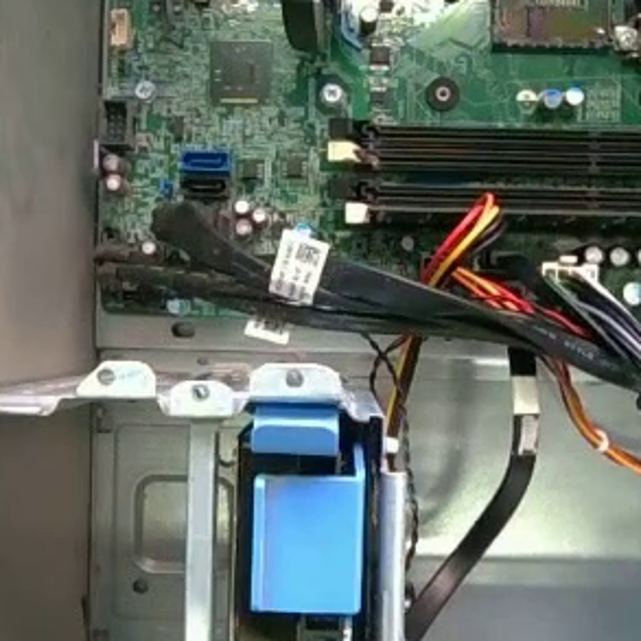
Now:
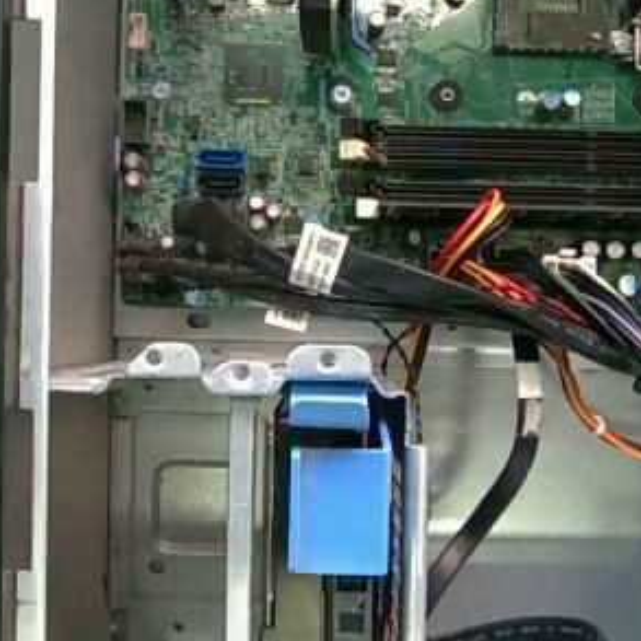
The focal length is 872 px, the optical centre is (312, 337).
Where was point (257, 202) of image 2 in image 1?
[243, 206]
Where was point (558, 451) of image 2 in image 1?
[562, 467]
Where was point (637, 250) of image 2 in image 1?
out of view
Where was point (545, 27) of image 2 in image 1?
[546, 22]
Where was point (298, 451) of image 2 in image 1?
[262, 479]
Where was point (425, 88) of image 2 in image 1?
[420, 87]
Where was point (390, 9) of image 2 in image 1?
[383, 4]
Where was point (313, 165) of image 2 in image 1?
[303, 167]
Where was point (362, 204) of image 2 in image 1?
[351, 209]
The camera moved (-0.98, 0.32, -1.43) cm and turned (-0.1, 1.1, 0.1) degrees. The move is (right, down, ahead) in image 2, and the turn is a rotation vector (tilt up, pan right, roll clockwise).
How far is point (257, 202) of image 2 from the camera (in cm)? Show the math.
In image 1: (243, 206)
Lens distortion: small
Without the rotation = (243, 206) rotated by (0.1, -1.1, -0.1) degrees = (226, 204)
Shift in x = 226 - 257 = -31 px
Pixels from centre = 226 - 312 = -86 px
Depth = (focal length * move right - pixels from centre * move ahead) / shift = (872 * (-0.98) - (-86) * (-1.43)) / (-31) = (-854.56 - 122.98) / (-31) = -977.54 / (-31) = 31.5 cm
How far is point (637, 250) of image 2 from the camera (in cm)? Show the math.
In image 1: out of view, so can't triangulate
Depth ~ 30.9 cm
